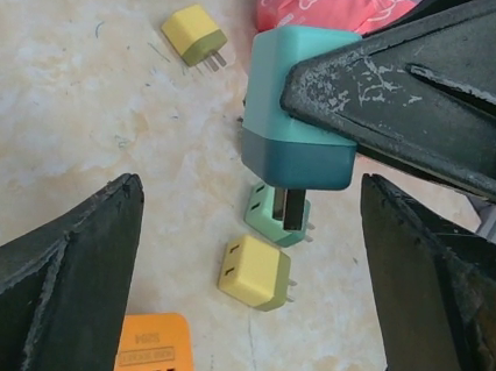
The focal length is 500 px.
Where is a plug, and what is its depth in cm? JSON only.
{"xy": [254, 278], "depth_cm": 35.1}
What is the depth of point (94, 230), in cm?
10.4
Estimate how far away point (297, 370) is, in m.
0.371
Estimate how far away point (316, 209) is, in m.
0.468
